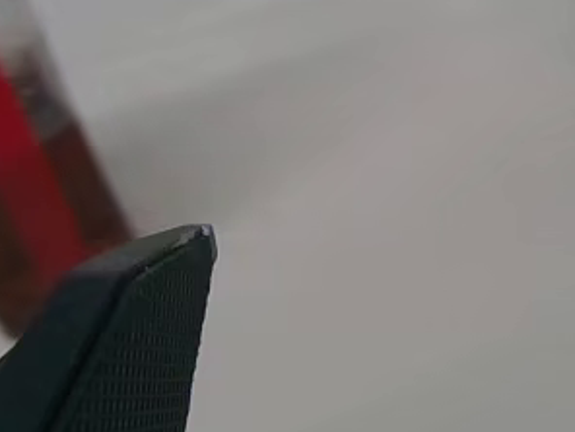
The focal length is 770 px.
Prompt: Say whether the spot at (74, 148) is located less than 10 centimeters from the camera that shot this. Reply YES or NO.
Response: NO

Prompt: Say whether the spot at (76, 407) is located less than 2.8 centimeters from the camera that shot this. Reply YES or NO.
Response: NO

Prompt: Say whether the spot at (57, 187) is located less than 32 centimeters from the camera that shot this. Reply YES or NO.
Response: YES

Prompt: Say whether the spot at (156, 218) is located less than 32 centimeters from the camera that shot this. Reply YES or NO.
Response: YES

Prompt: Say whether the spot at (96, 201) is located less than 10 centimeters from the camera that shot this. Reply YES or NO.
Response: NO

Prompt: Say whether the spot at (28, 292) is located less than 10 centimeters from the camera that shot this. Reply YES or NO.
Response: NO

